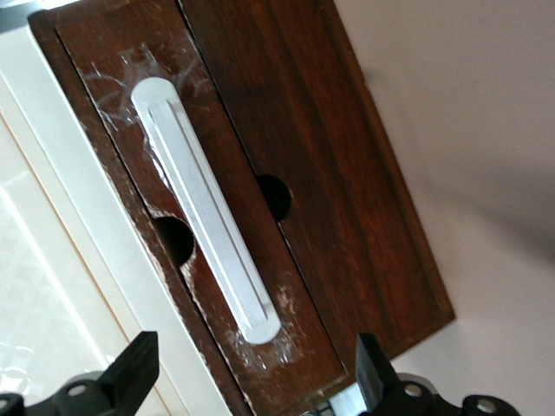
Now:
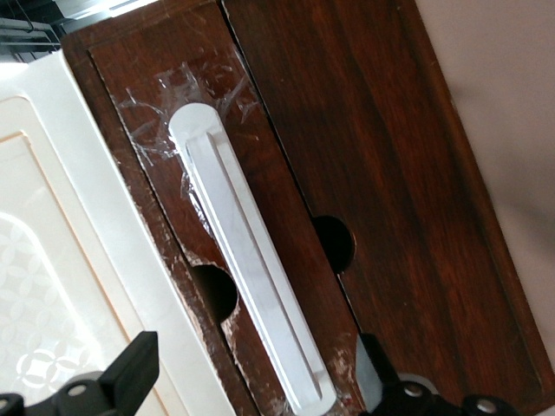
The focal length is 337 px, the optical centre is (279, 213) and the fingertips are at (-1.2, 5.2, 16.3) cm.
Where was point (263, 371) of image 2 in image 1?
[218, 306]
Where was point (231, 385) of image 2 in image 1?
[191, 320]
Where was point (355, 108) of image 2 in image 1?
[288, 86]
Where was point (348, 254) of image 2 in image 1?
[286, 206]
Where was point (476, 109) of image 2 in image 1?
[383, 89]
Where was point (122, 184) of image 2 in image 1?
[89, 146]
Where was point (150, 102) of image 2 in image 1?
[114, 76]
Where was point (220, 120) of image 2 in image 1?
[176, 93]
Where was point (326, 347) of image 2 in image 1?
[271, 284]
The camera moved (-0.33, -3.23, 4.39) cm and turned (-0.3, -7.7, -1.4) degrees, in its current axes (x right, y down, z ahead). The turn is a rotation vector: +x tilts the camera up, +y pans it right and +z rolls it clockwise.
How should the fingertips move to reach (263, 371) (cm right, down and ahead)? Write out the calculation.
Match in image 1: (218, 306)
Lens distortion: small
Without the rotation = (218, 306) rotated by (0.3, 7.7, 1.4) degrees = (262, 302)
Parallax in y = 302 - 371 = -69 px
Pixels from centre = 302 - 213 = 89 px
Depth = (focal length · move down - pixels from centre · move ahead) / parallax = (337 · (-3.23) - 89 · 4.39) / (-69) = (-1088.51 - 390.71) / (-69) = -1479.22 / (-69) = 21.4 cm
Right of the camera = (x - centre x) · depth / focal length = (263 - 279) · 21.4 / 337 = -1.0 cm
Down from the camera = (y - centre y) · depth / focal length = (371 - 213) · 21.4 / 337 = 10.0 cm
Offset = (right, down, depth) - fingertips = (-1.0, 10.0, 21.4) - (-1.2, 5.2, 16.3) = (0.2, 4.8, 5.1) cm
Between the fingers? no
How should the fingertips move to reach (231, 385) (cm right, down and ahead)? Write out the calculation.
Match in image 1: (191, 320)
Lens distortion: small
Without the rotation = (191, 320) rotated by (0.3, 7.7, 1.4) degrees = (236, 314)
Parallax in y = 314 - 385 = -71 px
Pixels from centre = 314 - 213 = 101 px
Depth = (focal length · move down - pixels from centre · move ahead) / parallax = (337 · (-3.23) - 101 · 4.39) / (-71) = (-1088.51 - 443.39) / (-71) = -1531.9 / (-71) = 21.6 cm
Right of the camera = (x - centre x) · depth / focal length = (231 - 279) · 21.6 / 337 = -3.1 cm
Down from the camera = (y - centre y) · depth / focal length = (385 - 213) · 21.6 / 337 = 11.0 cm
Offset = (right, down, depth) - fingertips = (-3.1, 11.0, 21.6) - (-1.2, 5.2, 16.3) = (-1.9, 5.8, 5.3) cm
Between the fingers? no
